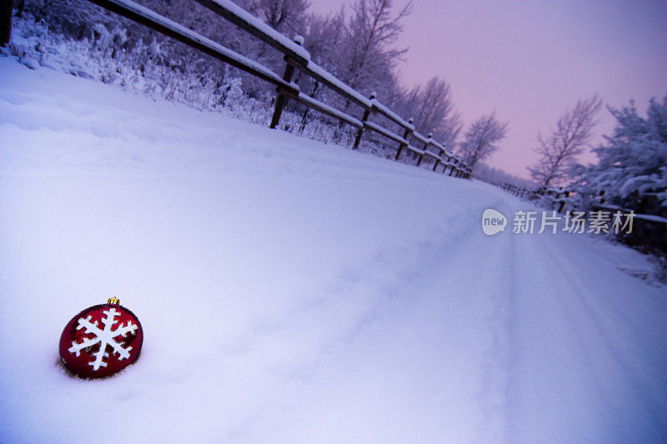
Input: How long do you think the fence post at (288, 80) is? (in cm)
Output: 110.0
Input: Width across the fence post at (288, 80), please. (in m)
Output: 0.137
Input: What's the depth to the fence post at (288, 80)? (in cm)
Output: 357.6
